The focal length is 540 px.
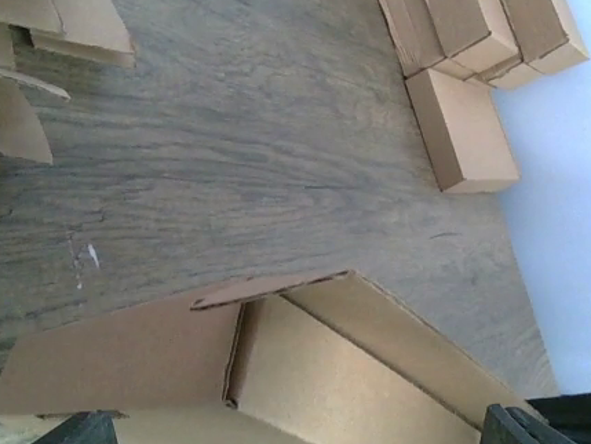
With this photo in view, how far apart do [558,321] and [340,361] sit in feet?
2.321

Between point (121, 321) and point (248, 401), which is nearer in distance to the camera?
point (248, 401)

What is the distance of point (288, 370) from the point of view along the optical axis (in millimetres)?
129

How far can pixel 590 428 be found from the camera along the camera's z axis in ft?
0.536

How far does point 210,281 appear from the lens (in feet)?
1.027

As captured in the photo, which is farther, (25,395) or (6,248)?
(6,248)

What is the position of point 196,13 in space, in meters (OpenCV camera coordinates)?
(-0.070, -0.147, 0.385)

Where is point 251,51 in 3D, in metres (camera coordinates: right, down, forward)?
(-0.034, -0.131, 0.421)

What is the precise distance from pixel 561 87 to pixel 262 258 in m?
0.578

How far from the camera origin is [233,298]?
0.431 ft

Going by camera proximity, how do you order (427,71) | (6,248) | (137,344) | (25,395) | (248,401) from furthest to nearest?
1. (427,71)
2. (6,248)
3. (25,395)
4. (137,344)
5. (248,401)

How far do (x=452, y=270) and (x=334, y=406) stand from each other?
1.482 feet

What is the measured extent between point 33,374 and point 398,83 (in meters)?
0.518

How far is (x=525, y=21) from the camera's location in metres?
0.645

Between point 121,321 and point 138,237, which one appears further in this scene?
point 138,237

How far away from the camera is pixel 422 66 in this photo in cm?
62.0

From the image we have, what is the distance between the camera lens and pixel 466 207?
649 mm

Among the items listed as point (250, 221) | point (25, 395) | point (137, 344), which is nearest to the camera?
point (137, 344)

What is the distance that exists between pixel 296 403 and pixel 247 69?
1.060ft

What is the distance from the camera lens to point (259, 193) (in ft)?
1.221

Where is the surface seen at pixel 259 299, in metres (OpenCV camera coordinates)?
(-0.008, 0.018, 0.126)

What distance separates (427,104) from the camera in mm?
609

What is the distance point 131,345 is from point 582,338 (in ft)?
2.402
